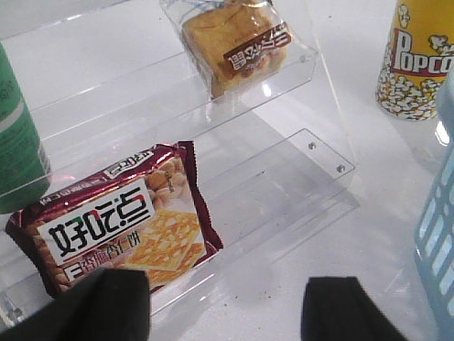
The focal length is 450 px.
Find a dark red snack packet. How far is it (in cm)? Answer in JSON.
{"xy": [136, 214], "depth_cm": 33.9}
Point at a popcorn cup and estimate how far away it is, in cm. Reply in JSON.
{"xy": [434, 34], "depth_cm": 47.6}
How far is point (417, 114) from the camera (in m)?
0.561
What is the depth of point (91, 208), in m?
0.316
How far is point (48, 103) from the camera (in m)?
0.581
